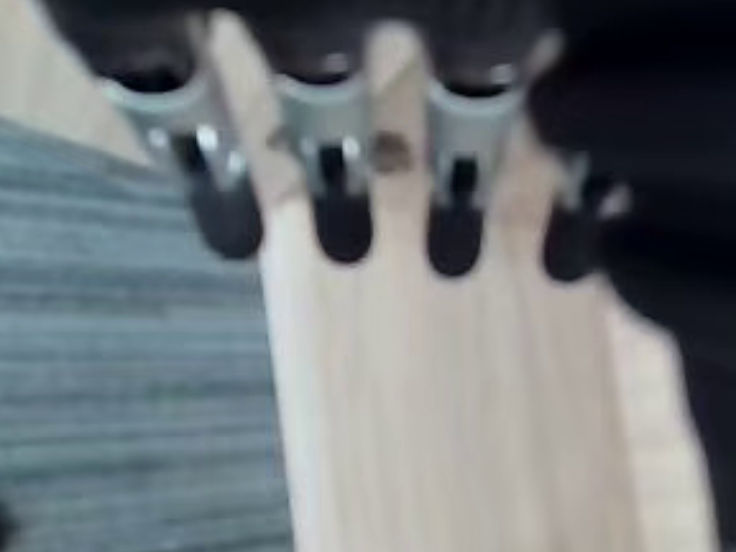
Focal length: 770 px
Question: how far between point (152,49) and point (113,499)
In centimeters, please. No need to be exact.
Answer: 54 centimeters

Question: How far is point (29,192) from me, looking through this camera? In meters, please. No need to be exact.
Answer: 0.64 meters

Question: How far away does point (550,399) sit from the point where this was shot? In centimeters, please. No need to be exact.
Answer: 73 centimeters

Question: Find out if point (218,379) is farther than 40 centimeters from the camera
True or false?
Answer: true

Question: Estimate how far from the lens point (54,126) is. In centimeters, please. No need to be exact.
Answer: 59 centimeters

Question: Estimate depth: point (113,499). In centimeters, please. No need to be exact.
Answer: 59 centimeters

